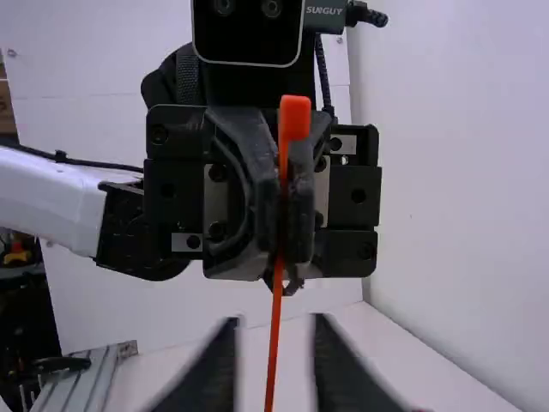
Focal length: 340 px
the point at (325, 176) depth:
5.1 in.
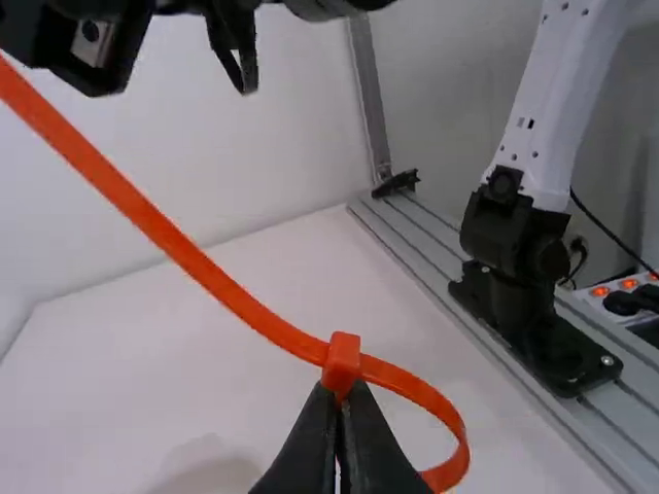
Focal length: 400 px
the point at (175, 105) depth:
29.3 in.
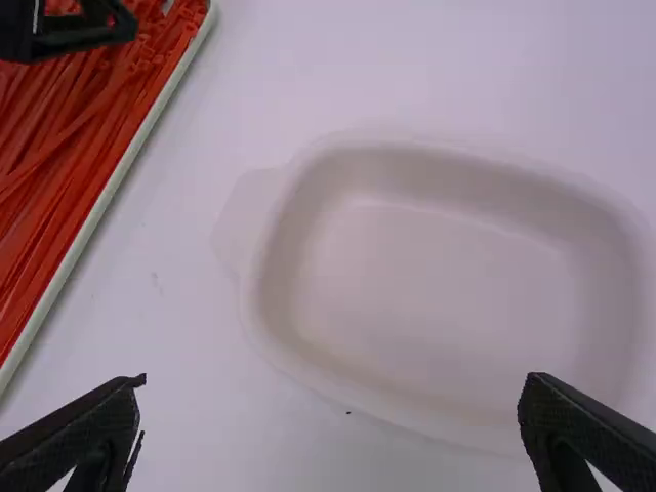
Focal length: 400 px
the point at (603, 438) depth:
2.6 in.
